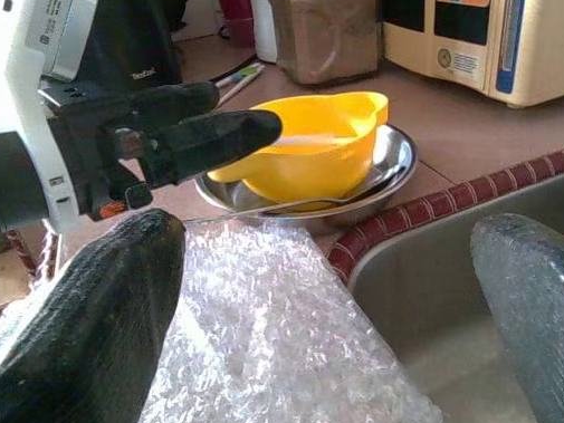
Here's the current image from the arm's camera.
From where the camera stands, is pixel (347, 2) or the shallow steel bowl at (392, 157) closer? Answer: the shallow steel bowl at (392, 157)
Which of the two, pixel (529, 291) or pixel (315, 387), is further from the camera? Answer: pixel (315, 387)
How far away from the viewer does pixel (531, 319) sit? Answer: 7.4 centimetres
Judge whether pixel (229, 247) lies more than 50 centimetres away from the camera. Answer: no
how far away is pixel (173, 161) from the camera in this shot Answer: 21.9 centimetres
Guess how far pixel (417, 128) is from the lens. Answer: 41.6 centimetres
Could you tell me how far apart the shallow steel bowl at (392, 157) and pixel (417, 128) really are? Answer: 10.4 centimetres
